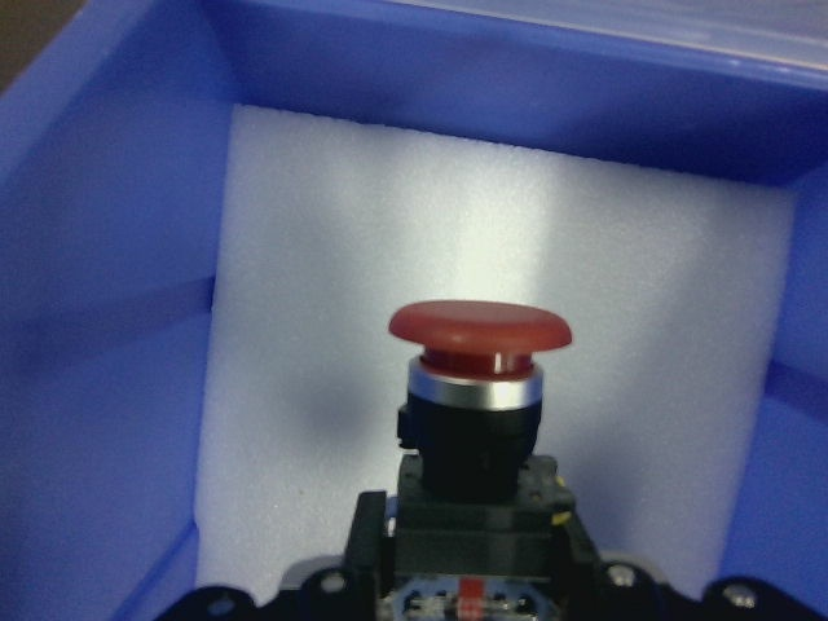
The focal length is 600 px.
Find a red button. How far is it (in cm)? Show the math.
Pixel: (472, 339)
Edges: (396, 335), (569, 342)
Span in the image = √((569 - 396)² + (342 - 335)²) = 173 px
Physical span ≈ 3.9 cm
Distance = focal length × physical span / span in the image = 600 × 3.9 / 173 = 13.5 cm
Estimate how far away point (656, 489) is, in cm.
19.4
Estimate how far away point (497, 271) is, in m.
0.19
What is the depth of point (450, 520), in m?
0.12
